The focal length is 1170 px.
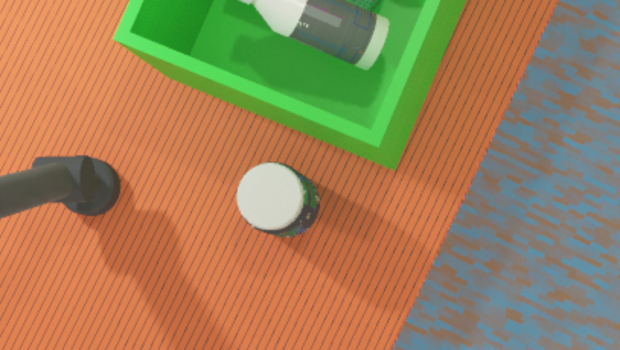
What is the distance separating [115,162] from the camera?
4.673 feet

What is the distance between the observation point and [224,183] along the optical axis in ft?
4.60

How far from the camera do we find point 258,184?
4.175ft

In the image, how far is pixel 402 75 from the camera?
45.68 inches
